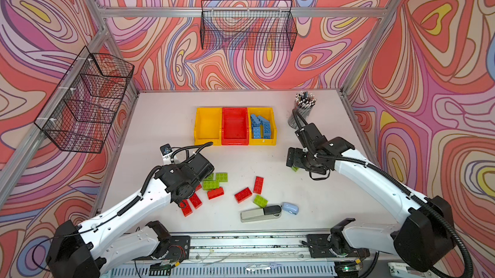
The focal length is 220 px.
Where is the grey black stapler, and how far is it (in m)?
(269, 212), 0.777 m
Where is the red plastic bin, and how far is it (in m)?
(235, 121), 1.121 m
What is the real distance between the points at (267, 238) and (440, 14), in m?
0.942
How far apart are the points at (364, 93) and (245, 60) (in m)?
0.632
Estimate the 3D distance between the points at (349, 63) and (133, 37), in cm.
110.3
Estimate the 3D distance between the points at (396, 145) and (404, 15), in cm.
51.8
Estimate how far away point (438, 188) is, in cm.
70.2
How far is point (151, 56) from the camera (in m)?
1.114
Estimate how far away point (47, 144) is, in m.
0.675
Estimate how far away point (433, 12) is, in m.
0.733
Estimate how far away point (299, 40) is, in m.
1.056
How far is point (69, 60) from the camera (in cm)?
75.8
